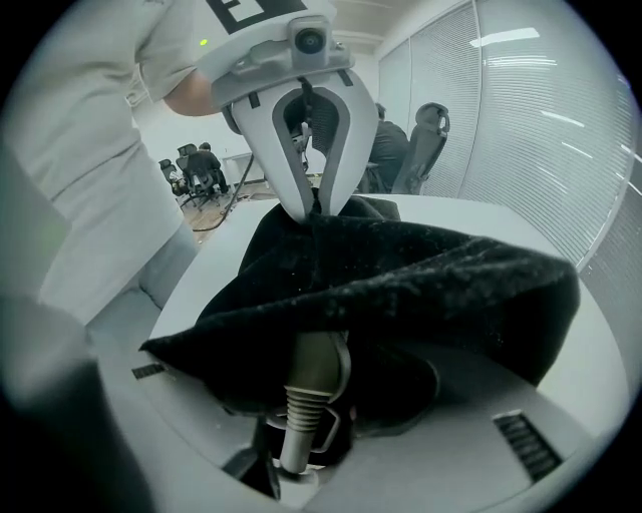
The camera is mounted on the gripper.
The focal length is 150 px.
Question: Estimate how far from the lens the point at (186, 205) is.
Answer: 249.2 centimeters

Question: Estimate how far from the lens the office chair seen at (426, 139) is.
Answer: 61.2 centimeters

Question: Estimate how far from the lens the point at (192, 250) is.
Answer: 25.5 centimeters

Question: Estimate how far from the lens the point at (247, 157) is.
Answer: 241.5 centimeters

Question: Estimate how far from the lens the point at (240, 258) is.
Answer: 19.6 centimeters

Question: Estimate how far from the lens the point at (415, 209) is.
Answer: 29.5 centimeters

